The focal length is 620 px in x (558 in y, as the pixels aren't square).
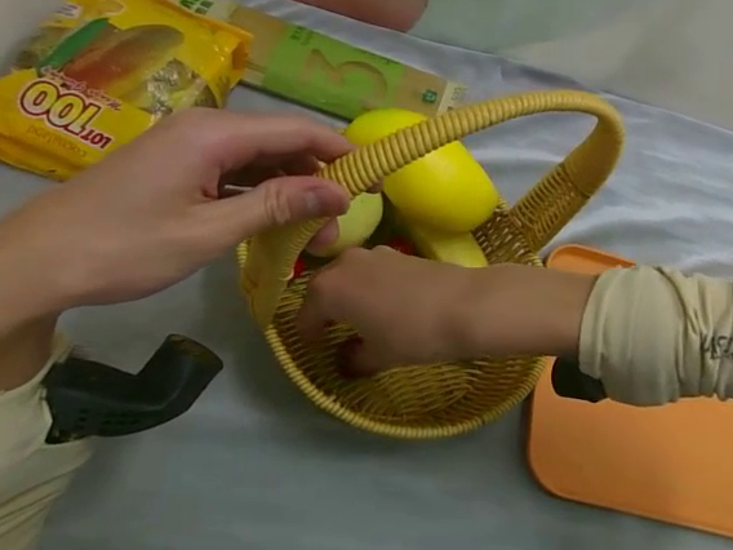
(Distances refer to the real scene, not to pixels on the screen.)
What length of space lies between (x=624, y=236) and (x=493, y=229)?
155 mm

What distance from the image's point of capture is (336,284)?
0.322 metres

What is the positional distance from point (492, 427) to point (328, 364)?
0.423 feet

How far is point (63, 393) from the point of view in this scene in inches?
9.63

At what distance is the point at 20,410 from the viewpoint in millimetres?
236

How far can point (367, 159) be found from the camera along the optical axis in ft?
0.786

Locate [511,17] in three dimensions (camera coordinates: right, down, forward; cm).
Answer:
(13.5, -26.5, 54.9)

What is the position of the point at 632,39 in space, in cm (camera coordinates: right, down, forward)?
(24.8, -24.2, 54.4)

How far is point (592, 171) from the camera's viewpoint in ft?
1.114

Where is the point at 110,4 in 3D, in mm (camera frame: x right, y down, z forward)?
(-181, -213, 432)

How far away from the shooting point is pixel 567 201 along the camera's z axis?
0.376m

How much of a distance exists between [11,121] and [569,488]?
0.468m

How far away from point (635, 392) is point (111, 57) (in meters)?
0.394

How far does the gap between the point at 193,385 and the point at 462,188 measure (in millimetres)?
241

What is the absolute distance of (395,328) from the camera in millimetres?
303

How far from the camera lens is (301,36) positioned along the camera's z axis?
1.728 feet

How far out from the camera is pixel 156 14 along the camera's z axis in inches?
17.29
